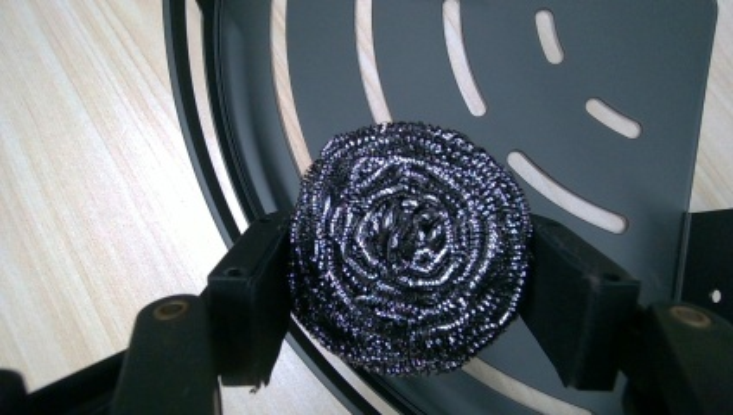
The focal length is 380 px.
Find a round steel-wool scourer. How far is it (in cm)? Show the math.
Pixel: (410, 230)
Edge pixels: (405, 375), (414, 124)
Size in the image = sqrt((414 - 405)**2 + (375 - 124)**2) = 251 px
True size ~ 4.9 cm
Depth = focal length * true size / size in the image = 380 * 4.9 / 251 = 7.4 cm
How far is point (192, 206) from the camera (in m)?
0.17
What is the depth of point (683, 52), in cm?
15.6
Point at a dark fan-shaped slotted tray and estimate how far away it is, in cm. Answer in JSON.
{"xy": [637, 42], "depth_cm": 15.8}
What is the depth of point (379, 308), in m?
0.07
